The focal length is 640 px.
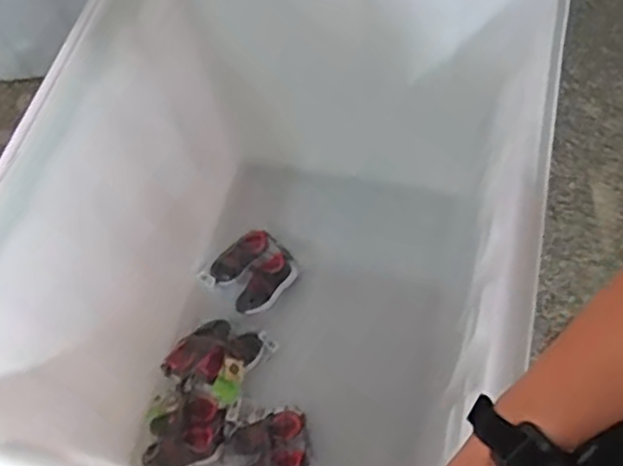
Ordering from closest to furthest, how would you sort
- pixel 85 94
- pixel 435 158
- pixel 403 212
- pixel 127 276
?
pixel 85 94 → pixel 127 276 → pixel 435 158 → pixel 403 212

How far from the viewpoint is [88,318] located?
44.99 inches

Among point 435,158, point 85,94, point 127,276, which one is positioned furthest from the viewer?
point 435,158

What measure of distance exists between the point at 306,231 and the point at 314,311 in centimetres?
28.7

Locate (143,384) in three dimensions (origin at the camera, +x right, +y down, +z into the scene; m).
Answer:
(-0.346, 0.312, 1.318)

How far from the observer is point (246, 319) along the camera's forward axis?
1.445 m

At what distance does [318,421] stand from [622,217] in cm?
92.5

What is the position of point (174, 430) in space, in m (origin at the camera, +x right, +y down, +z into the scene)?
(-0.278, 0.401, 1.294)

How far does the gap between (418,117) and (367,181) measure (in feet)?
0.853

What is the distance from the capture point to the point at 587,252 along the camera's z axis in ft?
5.101

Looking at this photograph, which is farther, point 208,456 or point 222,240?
point 222,240

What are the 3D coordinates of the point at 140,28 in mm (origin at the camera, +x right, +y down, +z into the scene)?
(-295, -353, 1127)

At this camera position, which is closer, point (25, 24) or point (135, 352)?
point (135, 352)

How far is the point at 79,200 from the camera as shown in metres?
1.107

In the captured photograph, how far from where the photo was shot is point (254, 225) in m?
1.650

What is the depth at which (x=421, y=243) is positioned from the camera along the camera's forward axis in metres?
1.633

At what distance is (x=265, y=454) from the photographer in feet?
4.087

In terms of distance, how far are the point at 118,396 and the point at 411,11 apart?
2.970 feet

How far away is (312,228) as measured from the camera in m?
1.665

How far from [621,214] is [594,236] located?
0.097 m

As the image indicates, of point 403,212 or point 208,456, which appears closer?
point 208,456

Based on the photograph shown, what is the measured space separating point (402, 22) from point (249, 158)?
1.804 feet

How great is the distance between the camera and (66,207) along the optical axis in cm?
109.0
